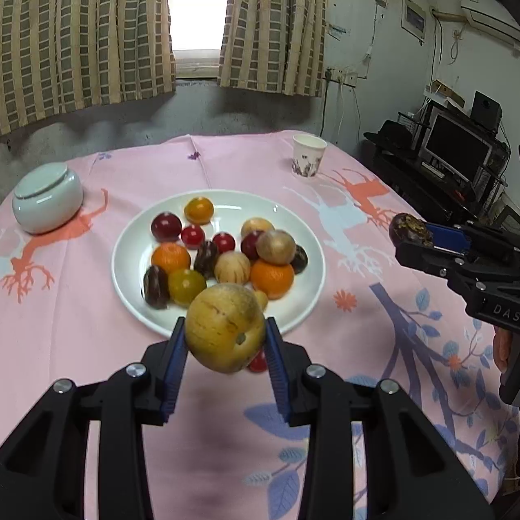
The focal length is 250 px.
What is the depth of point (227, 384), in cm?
21.5
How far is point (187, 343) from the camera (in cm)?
10.3
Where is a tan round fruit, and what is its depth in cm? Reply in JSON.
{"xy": [222, 328], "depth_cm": 9.7}
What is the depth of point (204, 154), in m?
0.521
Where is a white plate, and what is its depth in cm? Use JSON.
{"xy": [139, 241], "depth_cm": 31.9}
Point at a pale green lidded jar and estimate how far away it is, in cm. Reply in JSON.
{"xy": [47, 198], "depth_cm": 31.4}
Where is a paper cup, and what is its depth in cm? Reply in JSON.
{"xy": [307, 155], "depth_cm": 44.0}
